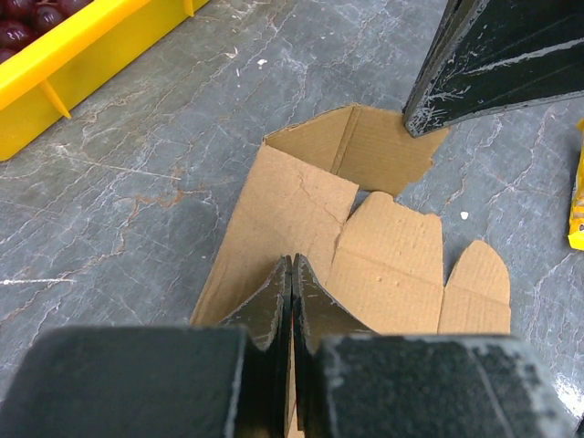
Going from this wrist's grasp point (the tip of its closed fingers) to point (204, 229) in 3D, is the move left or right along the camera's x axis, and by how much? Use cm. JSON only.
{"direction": "left", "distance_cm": 5.9}

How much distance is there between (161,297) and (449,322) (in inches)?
7.42

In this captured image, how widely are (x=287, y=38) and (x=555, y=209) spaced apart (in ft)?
0.883

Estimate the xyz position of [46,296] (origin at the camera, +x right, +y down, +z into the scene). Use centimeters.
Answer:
(-14.5, 4.4, 20.4)

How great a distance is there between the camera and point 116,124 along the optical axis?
9.77 inches

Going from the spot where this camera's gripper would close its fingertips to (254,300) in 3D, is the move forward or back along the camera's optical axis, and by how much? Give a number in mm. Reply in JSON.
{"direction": "back", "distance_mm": 51}

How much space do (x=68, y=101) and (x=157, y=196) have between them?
0.280ft

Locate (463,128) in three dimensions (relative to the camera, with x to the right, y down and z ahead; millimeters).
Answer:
(144, -80, 309)

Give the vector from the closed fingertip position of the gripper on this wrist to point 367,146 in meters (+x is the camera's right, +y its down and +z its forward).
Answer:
(0.042, -0.061, 0.055)

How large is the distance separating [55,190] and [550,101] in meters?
0.272

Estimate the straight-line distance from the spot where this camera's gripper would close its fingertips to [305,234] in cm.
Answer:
1.5

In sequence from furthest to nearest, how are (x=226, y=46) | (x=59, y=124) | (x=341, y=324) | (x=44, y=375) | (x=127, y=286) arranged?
1. (x=226, y=46)
2. (x=59, y=124)
3. (x=127, y=286)
4. (x=341, y=324)
5. (x=44, y=375)

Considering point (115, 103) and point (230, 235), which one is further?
point (115, 103)

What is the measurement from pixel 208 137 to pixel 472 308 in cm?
22.3

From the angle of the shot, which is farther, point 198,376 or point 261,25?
point 261,25

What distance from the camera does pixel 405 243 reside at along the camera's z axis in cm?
25.2

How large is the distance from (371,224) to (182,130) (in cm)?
15.1

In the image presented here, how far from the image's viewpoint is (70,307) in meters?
0.205

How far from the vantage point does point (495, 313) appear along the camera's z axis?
0.823ft

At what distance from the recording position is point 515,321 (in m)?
0.257

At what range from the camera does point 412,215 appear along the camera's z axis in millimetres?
262

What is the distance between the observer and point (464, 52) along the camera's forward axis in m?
0.143

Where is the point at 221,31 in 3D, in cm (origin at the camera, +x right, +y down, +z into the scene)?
(-6.3, -15.6, 29.3)

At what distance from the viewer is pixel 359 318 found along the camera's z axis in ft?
0.751

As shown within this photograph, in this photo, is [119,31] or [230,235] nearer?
[230,235]

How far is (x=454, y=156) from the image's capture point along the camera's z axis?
29.7cm

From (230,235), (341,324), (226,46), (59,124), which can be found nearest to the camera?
(341,324)
